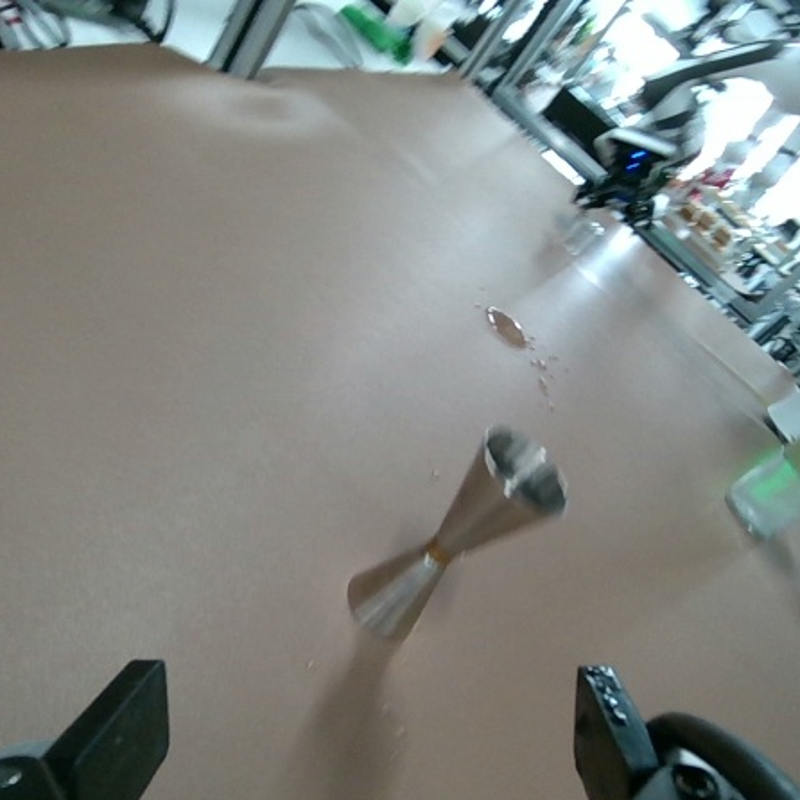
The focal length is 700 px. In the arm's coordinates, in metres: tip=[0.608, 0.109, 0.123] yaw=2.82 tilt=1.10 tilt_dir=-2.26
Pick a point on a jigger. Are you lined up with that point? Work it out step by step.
Jigger: pixel (512, 488)
Going straight down, the gripper lands: below the image
Offset right in the image ≈ 0.068 m
Offset up in the image ≈ 0.123 m
Image right, in the arm's axes = (cos(yaw), sin(yaw)) = (cos(2.82), sin(2.82)) = (-0.949, 0.316)
Image up, in the arm's axes = (-sin(yaw), cos(yaw)) = (-0.316, -0.949)
Move = offset right * image right + offset up * image up = 0.068 * (-0.949, 0.316) + 0.123 * (-0.316, -0.949) = (-0.103, -0.095) m
Goal = tip + move = (0.608, 0.109) + (-0.103, -0.095) = (0.505, 0.014) m
Length of the move = sqrt((-0.103)^2 + (-0.095)^2) = 0.140 m
Lined up (within 0.02 m)? 0.140 >= 0.02, so no
